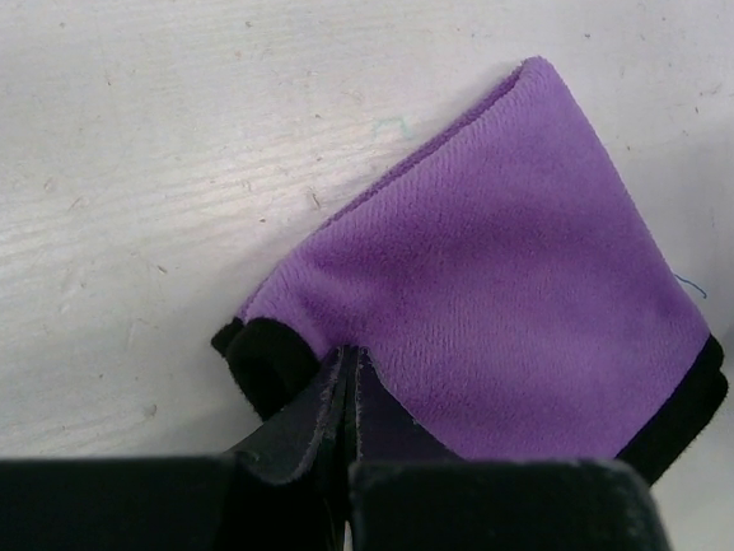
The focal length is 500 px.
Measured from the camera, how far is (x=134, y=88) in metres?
0.14

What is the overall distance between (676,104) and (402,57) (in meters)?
0.13

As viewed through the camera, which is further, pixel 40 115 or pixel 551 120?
pixel 551 120

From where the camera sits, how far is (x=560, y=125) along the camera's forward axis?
169 mm

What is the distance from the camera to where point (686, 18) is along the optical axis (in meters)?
0.21

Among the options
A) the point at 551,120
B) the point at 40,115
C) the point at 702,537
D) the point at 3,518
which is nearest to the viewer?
the point at 3,518

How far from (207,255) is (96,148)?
0.04 metres

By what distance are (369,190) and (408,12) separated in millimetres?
65

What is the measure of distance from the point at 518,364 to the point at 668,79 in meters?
0.15

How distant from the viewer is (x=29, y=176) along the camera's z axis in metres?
0.13

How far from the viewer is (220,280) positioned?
0.486ft

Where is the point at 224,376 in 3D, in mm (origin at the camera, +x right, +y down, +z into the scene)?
(-42, 30, 148)

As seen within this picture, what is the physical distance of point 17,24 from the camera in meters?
0.13

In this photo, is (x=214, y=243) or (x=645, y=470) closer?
(x=214, y=243)

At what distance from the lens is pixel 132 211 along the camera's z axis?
0.14m

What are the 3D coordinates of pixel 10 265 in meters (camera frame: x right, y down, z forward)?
(-0.093, -0.003, 0.131)

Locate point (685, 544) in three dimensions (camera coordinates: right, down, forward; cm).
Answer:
(13.8, 11.7, 21.0)

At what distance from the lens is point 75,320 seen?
0.14m

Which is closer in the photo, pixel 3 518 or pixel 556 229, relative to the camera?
pixel 3 518

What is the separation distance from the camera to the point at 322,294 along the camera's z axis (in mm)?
143

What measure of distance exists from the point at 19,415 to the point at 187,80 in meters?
0.10

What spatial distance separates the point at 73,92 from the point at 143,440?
98 millimetres

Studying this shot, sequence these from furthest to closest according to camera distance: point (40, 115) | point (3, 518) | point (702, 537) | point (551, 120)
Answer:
point (702, 537) → point (551, 120) → point (40, 115) → point (3, 518)
